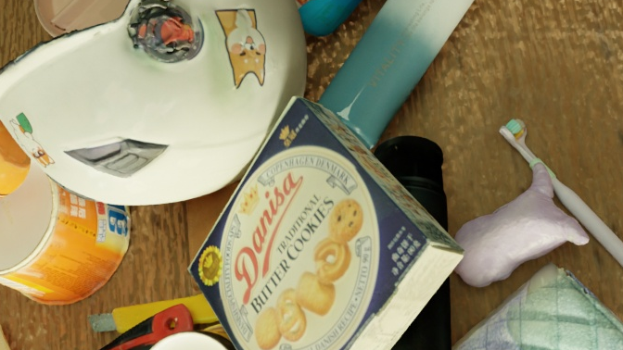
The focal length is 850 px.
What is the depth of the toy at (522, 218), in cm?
68.6
